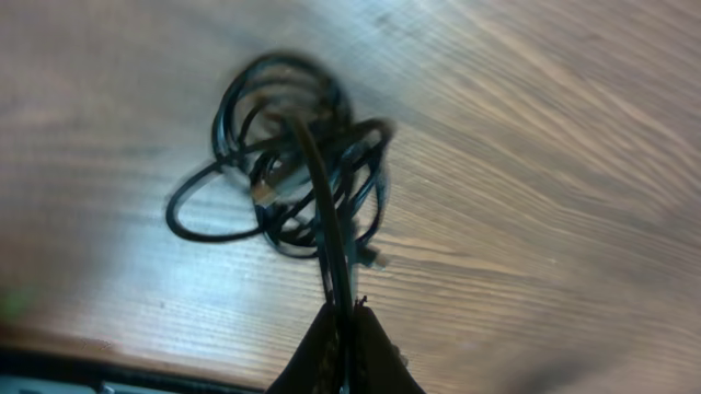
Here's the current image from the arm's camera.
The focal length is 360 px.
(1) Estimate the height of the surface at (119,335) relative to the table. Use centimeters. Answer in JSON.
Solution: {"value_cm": 0.0}
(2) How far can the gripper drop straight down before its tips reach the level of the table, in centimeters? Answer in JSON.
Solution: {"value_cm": 17.3}
